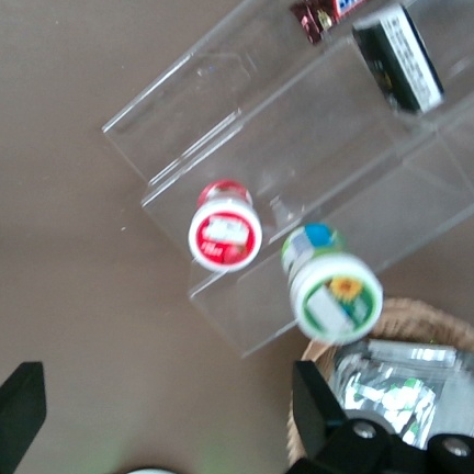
Looking from the camera, should the label 'the green gum at 335,290 is on the left of the red-lidded bottle at 224,230' be rejected? Answer: Yes
Counting pixel columns from the left edge, does the foil container at 412,388 come after the middle column? Answer: Yes
If the green gum at 335,290 tows the red-lidded bottle at 224,230 behind it, which way is the pair heading in the image, right or left? Answer: Right
Is the horizontal gap from the foil container at 412,388 to the left edge bigger than half the image width? Answer: Yes
